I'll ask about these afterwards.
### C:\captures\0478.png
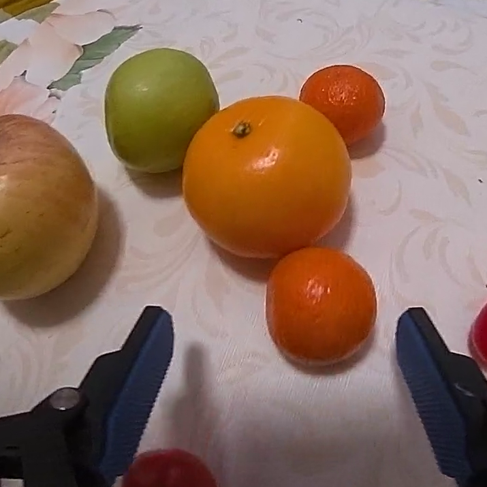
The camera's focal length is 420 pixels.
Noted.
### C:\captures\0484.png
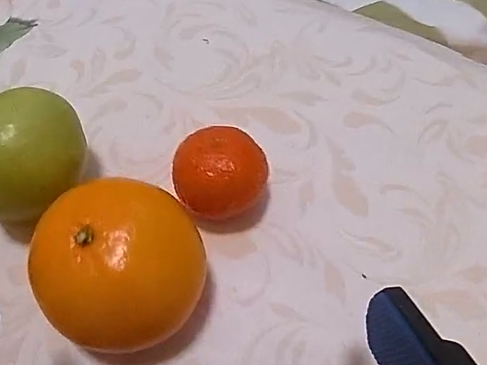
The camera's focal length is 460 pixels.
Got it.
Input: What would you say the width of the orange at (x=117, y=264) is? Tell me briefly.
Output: I'd put it at 2.2 inches.
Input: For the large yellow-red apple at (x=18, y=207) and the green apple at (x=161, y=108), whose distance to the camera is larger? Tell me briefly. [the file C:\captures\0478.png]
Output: The green apple is the more distant one.
